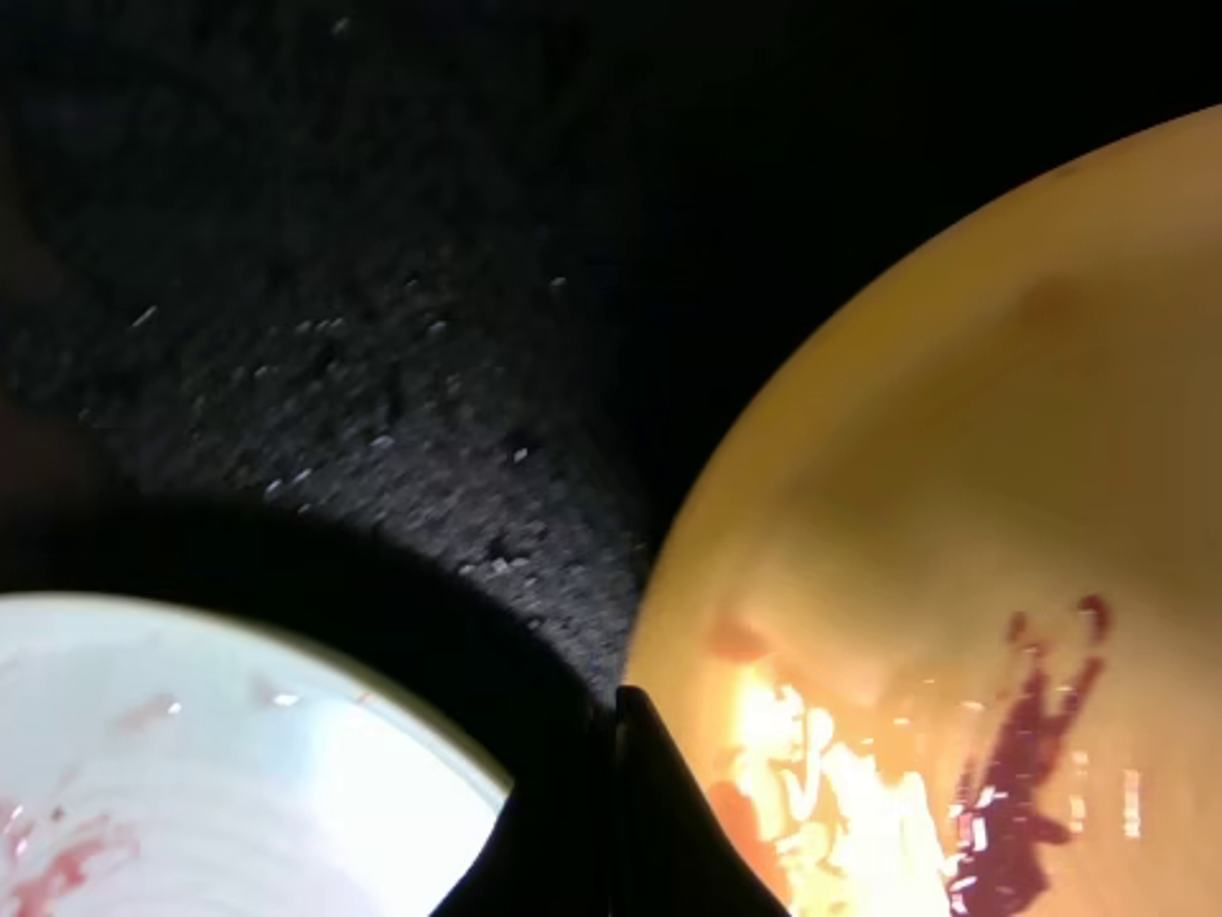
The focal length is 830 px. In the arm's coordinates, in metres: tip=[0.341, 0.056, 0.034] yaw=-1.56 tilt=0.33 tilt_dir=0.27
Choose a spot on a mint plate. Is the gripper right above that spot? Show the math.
Mint plate: pixel (105, 762)
Spot straight below the gripper: (600, 650)
Offset right in the picture ≈ -0.082 m
Offset up in the picture ≈ -0.022 m
Picture right, in the arm's axes = (cos(yaw), sin(yaw)) = (cos(-1.56), sin(-1.56)) = (0.011, -1.000)
Picture up, in the arm's axes = (-sin(yaw), cos(yaw)) = (1.000, 0.011)
Move = offset right × picture right + offset up × picture up = -0.082 × (0.011, -1.000) + (-0.022) × (1.000, 0.011) = (-0.023, 0.082) m
New position = tip + move = (0.341, 0.056) + (-0.023, 0.082) = (0.318, 0.138) m
Length of the move = √((-0.023)² + 0.082²) = 0.085 m
Lined up (within 0.02 m)? 0.085 ≥ 0.02, so no
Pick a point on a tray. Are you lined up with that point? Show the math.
Tray: pixel (1022, 485)
Spot straight below the gripper: (600, 650)
Offset right in the picture ≈ 0.056 m
Offset up in the picture ≈ 0.029 m
Picture right, in the arm's axes = (cos(yaw), sin(yaw)) = (cos(-1.56), sin(-1.56)) = (0.011, -1.000)
Picture up, in the arm's axes = (-sin(yaw), cos(yaw)) = (1.000, 0.011)
Move = offset right × picture right + offset up × picture up = 0.056 × (0.011, -1.000) + 0.029 × (1.000, 0.011) = (0.030, -0.056) m
New position = tip + move = (0.341, 0.056) + (0.030, -0.056) = (0.371, 0.000) m
Length of the move = √(0.030² + (-0.056)²) = 0.064 m
Lined up (within 0.02 m)? 0.064 ≥ 0.02, so no
